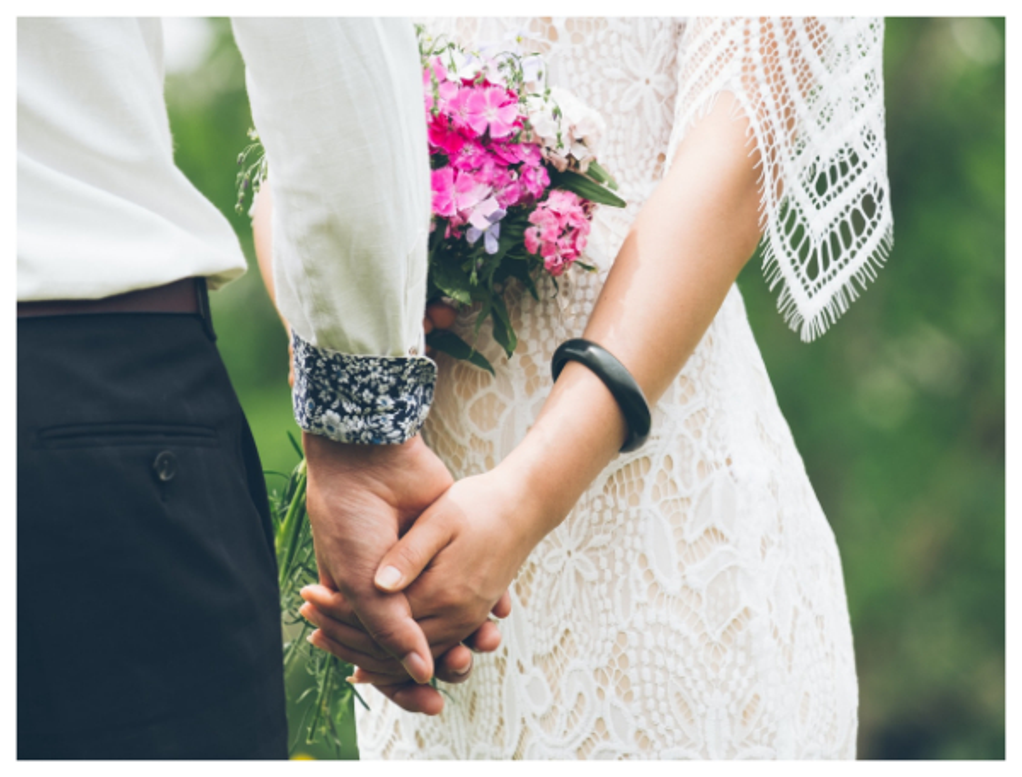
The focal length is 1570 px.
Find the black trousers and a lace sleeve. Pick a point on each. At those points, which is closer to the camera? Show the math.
Black trousers: pixel (140, 549), depth ≈ 93.3 cm
Lace sleeve: pixel (804, 147), depth ≈ 126.8 cm
Compare the depths: 93.3 < 126.8
Closer to the camera: black trousers
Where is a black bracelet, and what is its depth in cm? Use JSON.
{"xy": [612, 384], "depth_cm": 119.2}
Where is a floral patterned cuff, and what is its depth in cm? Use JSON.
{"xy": [361, 394], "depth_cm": 107.1}
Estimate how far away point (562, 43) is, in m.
1.311
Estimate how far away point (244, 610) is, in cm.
98.1
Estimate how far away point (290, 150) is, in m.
0.998
